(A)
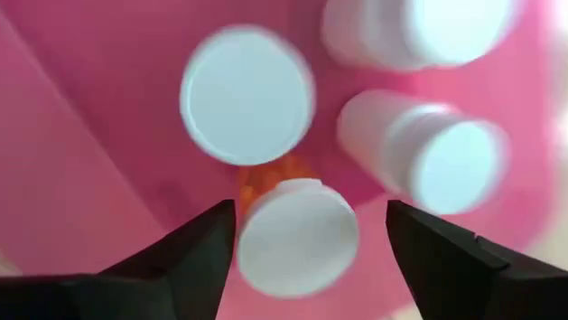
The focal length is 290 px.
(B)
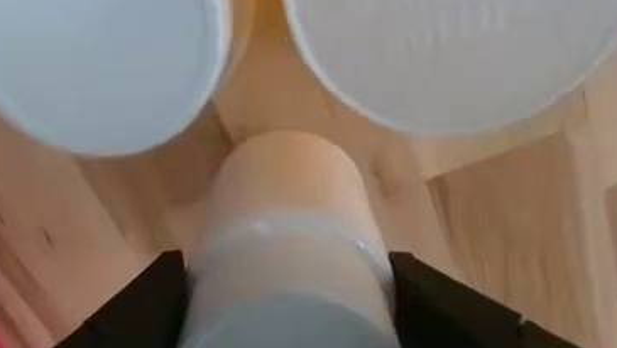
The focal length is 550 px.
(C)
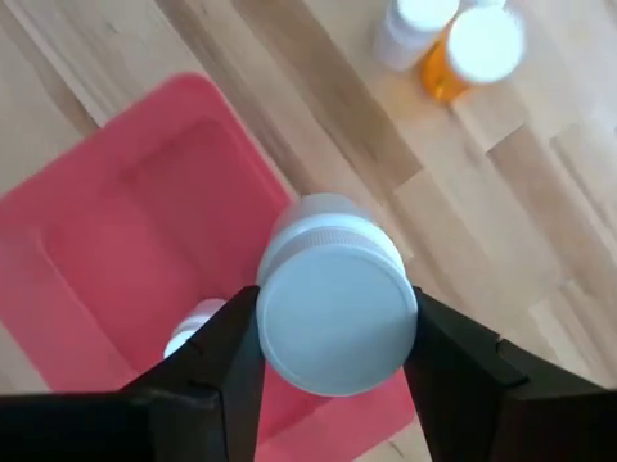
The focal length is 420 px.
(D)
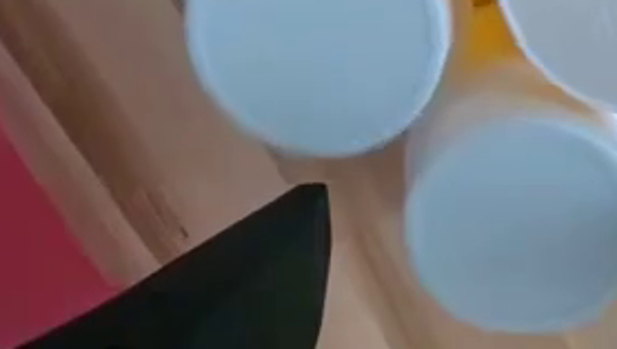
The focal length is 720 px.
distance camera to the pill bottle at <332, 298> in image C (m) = 0.088
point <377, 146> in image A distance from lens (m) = 0.116
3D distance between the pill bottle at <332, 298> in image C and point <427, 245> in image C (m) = 0.245
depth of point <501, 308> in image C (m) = 0.323
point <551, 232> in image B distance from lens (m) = 0.165
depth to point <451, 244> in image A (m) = 0.069
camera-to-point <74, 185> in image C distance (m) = 0.302
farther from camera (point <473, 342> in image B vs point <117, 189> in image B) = point <117, 189> in image B
